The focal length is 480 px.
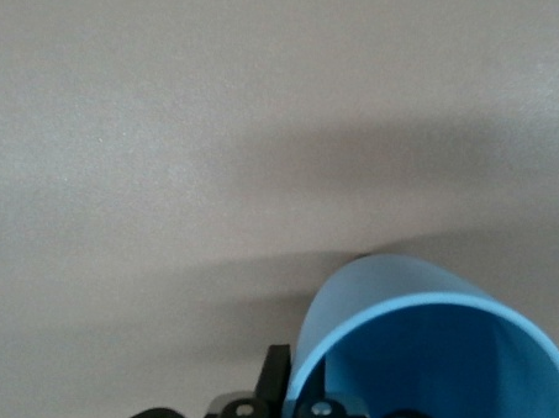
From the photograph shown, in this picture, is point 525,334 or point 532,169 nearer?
point 525,334

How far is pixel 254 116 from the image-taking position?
0.684 ft

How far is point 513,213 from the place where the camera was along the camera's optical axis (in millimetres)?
211

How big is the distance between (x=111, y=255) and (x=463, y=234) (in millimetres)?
158

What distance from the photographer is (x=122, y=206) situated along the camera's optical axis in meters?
0.21

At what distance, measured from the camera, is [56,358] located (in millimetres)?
224

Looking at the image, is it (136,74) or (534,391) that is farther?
(136,74)

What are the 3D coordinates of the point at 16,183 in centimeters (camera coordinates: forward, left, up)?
(21.4, 11.2, 1.1)

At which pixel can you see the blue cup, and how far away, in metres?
(470, 381), 0.173 metres

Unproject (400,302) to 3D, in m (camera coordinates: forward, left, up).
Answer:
(0.118, -0.030, -0.024)

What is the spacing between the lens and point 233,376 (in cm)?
22.3

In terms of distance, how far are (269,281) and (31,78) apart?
0.433ft

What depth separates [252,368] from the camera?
22.2cm

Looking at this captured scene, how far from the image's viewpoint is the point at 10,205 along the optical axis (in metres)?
0.22

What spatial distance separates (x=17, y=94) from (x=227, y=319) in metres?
0.13

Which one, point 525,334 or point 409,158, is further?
point 409,158

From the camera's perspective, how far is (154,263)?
21.7 centimetres

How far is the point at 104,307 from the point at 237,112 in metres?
0.10
